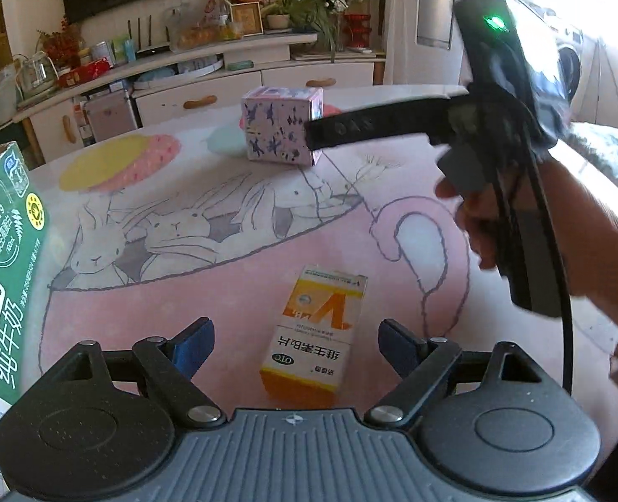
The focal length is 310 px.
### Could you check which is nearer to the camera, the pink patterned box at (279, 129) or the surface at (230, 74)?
Looks like the pink patterned box at (279, 129).

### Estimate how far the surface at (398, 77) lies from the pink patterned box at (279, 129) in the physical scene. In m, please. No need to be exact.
approx 1.32 m

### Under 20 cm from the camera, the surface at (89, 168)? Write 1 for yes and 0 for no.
0

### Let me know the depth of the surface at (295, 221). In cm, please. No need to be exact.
Somewhere near 21 cm.

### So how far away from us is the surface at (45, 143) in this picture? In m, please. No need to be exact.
It's roughly 0.87 m from the lens.

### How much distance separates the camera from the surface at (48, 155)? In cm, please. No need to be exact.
It's roughly 91 cm from the lens.

